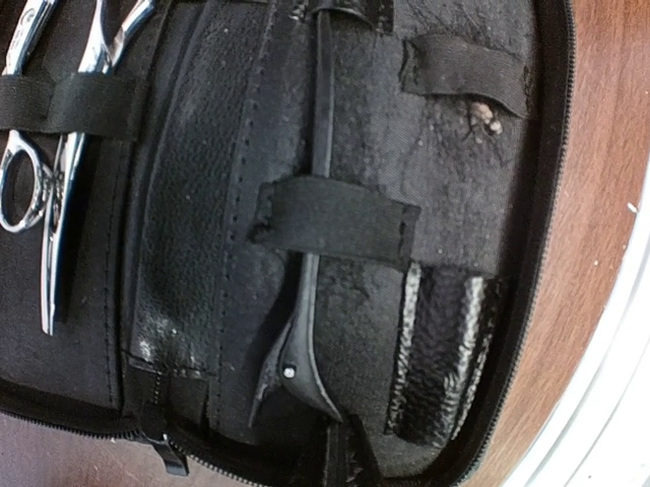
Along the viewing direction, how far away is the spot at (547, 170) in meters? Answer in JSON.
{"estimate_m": 0.087}
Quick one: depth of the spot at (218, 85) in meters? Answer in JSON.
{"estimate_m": 0.085}
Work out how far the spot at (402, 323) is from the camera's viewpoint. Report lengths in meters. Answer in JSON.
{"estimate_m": 0.091}
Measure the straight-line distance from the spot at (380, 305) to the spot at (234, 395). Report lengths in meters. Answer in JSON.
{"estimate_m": 0.051}
